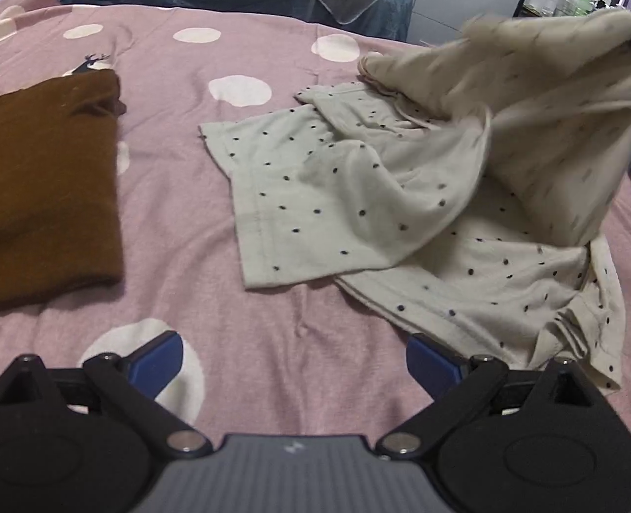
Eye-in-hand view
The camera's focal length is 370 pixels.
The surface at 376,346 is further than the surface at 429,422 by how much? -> 11.5 cm
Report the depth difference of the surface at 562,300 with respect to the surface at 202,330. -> 2.6 cm
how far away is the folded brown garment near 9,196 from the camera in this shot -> 15.6 cm
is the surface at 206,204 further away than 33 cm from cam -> no
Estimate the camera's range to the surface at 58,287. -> 15.5 cm
